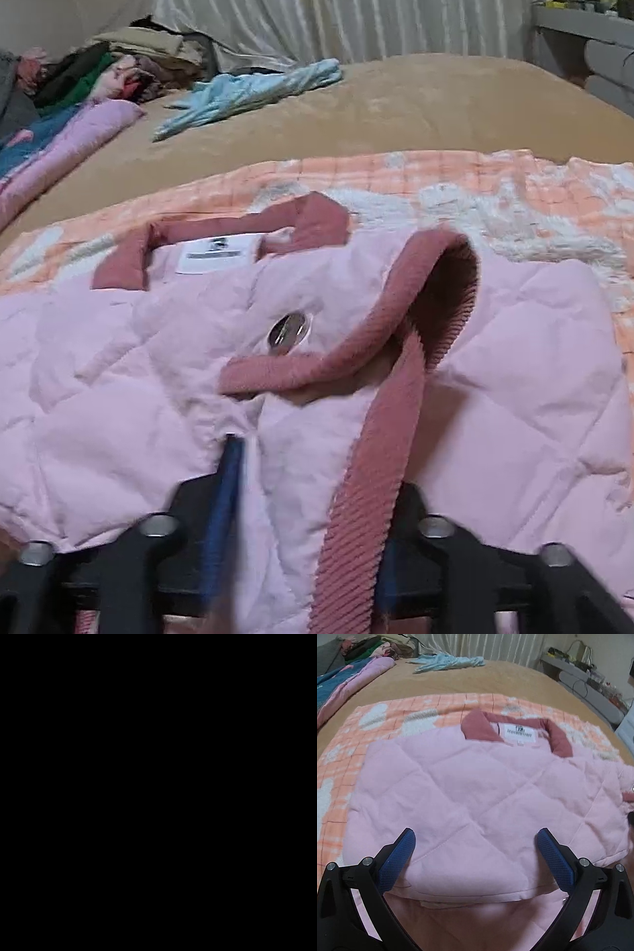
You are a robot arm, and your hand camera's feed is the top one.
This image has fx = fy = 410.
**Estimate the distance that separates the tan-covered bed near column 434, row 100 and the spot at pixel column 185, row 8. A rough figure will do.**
2125 millimeters

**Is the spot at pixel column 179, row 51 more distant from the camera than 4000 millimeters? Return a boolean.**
false

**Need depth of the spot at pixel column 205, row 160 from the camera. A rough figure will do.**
644 millimeters

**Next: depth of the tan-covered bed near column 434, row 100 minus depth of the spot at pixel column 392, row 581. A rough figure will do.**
639 millimeters

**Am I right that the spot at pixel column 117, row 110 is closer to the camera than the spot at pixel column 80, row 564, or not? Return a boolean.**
false

